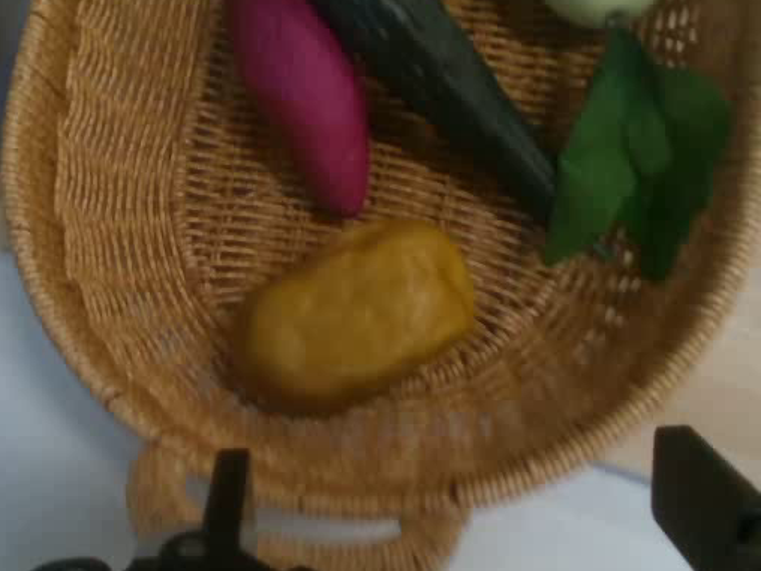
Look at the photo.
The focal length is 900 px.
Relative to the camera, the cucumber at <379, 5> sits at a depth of 322mm.
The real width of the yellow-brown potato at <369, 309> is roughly 52mm.
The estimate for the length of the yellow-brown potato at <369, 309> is 93mm.
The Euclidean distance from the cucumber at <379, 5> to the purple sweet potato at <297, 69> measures 36mm.
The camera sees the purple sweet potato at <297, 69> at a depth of 331mm.
